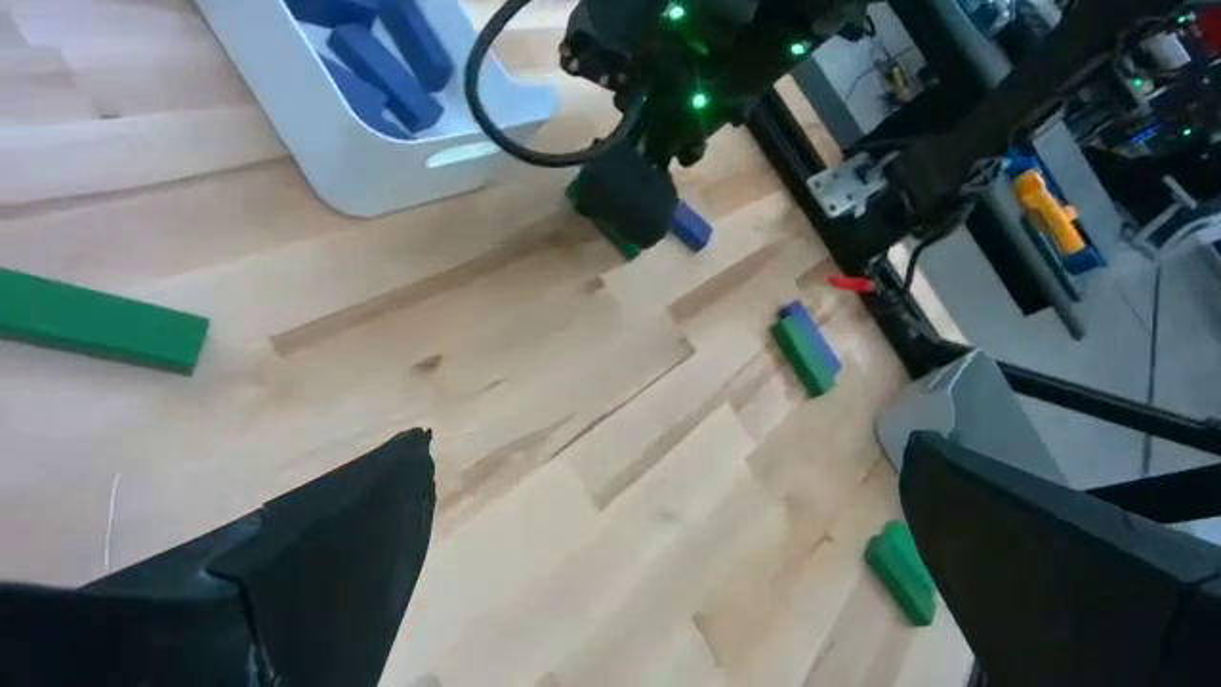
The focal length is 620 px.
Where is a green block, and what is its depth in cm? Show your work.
Position in the image: (62, 315)
Endpoints: (91, 355), (104, 295)
Apparent size = sqrt((104 - 91)**2 + (355 - 295)**2) = 61 px
Actual size ~ 2.6 cm
Distance = focal length * actual size / apparent size = 620 * 2.6 / 61 = 26.4 cm
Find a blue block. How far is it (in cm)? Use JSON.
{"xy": [357, 48], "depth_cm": 38.2}
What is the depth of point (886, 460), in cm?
57.7
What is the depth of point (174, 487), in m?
0.258
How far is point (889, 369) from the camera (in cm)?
64.9
